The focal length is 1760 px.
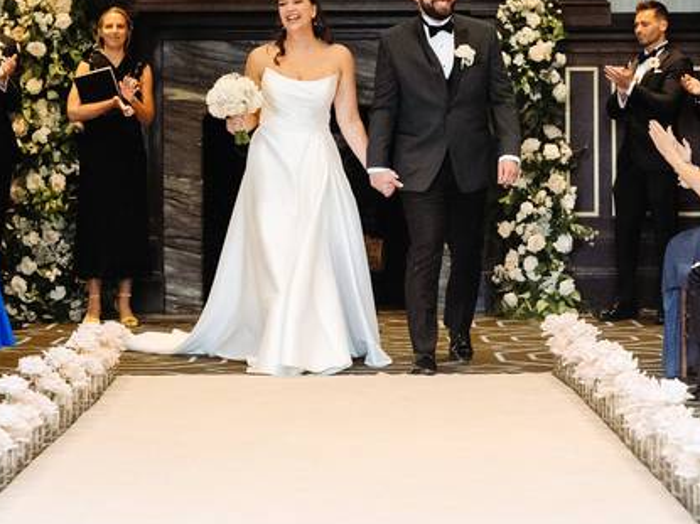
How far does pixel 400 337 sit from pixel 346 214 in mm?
1382

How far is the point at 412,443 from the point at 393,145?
2.44m

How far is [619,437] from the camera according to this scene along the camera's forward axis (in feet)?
21.1

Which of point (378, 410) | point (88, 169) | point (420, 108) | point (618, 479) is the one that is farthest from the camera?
point (88, 169)

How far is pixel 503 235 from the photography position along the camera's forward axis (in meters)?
10.6

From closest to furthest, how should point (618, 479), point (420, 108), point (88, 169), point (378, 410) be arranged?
point (618, 479) < point (378, 410) < point (420, 108) < point (88, 169)

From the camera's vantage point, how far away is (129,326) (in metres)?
10.1

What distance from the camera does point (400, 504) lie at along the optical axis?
206 inches

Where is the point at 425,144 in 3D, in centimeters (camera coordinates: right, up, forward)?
(36, 56, 832)

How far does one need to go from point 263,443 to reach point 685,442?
1.81 m

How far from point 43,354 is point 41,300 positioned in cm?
171

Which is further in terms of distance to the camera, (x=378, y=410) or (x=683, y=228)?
(x=683, y=228)

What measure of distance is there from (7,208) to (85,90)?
0.88 metres

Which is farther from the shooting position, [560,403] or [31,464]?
[560,403]

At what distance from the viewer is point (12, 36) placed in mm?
10284

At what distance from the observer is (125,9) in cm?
1067

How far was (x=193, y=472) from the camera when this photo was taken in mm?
5787

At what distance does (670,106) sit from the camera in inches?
404

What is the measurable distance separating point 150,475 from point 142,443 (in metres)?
0.61

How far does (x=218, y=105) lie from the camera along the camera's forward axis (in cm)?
872

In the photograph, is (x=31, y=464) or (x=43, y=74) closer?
(x=31, y=464)

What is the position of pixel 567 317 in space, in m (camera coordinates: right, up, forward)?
(1.01, -0.26, 8.20)

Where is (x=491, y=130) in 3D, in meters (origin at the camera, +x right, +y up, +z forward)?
(0.69, 0.64, 8.53)
